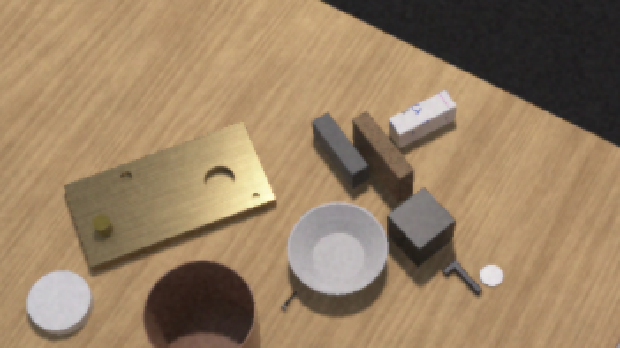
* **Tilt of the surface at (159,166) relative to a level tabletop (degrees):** 0°
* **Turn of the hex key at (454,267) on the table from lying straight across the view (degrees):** 52°
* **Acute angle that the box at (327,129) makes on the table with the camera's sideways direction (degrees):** 57°
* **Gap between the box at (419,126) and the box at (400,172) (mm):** 18 millimetres
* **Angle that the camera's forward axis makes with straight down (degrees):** 27°
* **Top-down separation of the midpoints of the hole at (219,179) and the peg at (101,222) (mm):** 117 millimetres
